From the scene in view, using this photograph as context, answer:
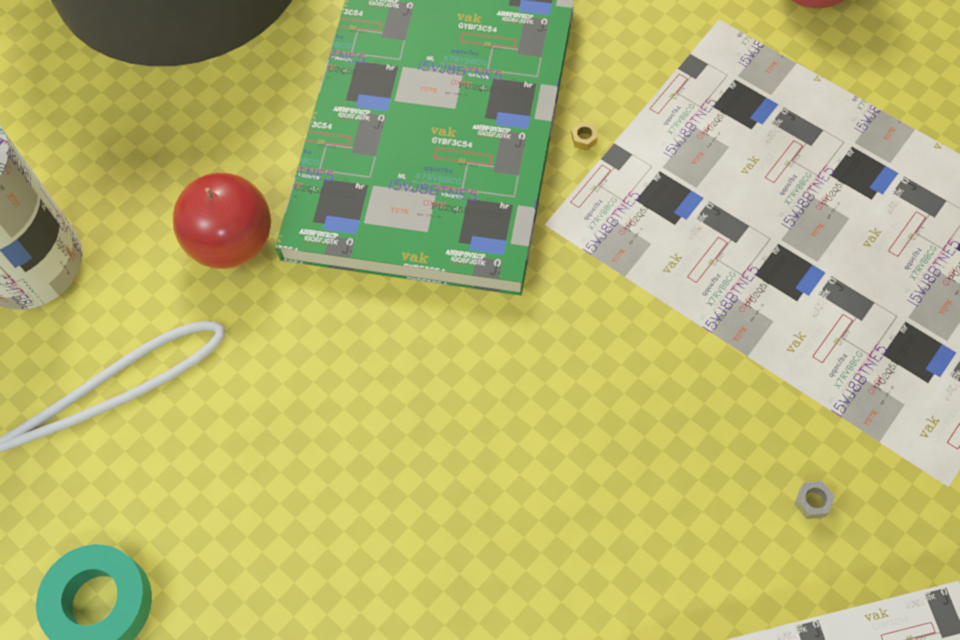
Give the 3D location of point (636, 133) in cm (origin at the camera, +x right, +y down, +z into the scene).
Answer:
(10.7, -12.8, 81.1)

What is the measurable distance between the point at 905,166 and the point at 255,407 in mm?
457

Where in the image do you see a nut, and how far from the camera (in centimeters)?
(587,130), 80.9 centimeters

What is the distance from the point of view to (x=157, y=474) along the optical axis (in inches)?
28.39

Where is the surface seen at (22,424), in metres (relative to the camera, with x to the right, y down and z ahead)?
(-0.283, 0.065, 0.732)

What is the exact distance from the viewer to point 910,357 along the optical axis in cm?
73.5

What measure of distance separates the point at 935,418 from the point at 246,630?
1.408 feet

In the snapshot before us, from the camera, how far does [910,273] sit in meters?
0.759

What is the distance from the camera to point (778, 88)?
0.822 m

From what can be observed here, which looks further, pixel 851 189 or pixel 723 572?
pixel 851 189

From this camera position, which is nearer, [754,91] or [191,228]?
[191,228]

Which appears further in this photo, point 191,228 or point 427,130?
point 427,130

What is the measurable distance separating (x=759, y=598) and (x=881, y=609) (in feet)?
0.234

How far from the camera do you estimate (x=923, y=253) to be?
764 millimetres

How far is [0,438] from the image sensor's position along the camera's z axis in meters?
0.728

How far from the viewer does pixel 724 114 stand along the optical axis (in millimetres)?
815

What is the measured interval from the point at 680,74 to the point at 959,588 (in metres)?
0.390

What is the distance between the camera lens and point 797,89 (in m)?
0.821
